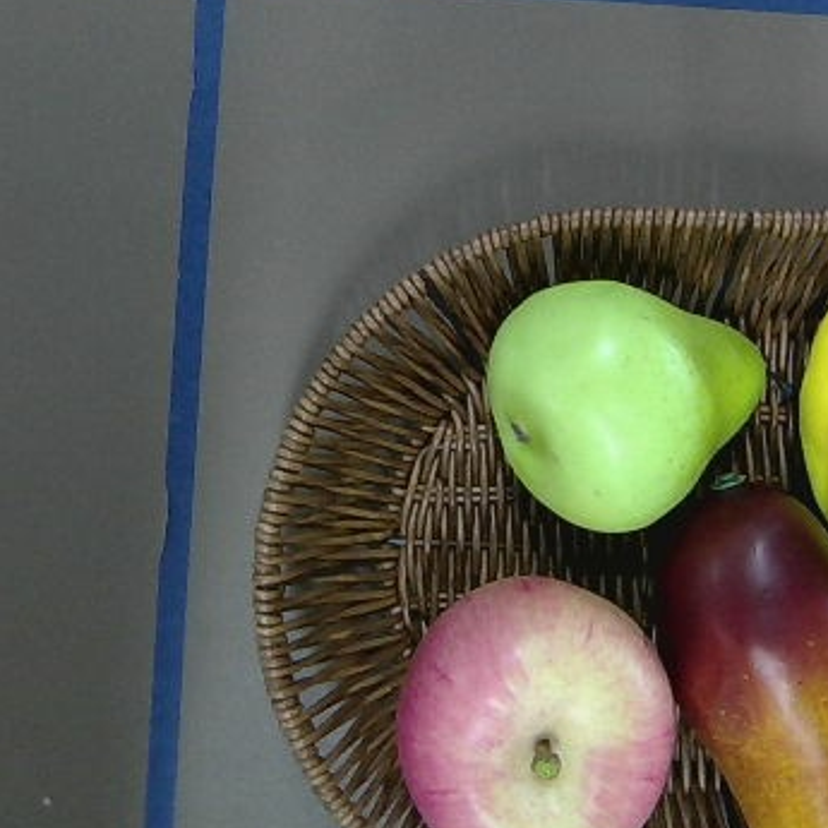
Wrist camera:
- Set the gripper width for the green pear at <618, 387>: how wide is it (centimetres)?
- Close to 7.4 centimetres.
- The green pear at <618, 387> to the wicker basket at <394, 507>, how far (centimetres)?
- Just about 10.2 centimetres.
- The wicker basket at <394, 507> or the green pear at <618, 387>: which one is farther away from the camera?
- Looks like the wicker basket.
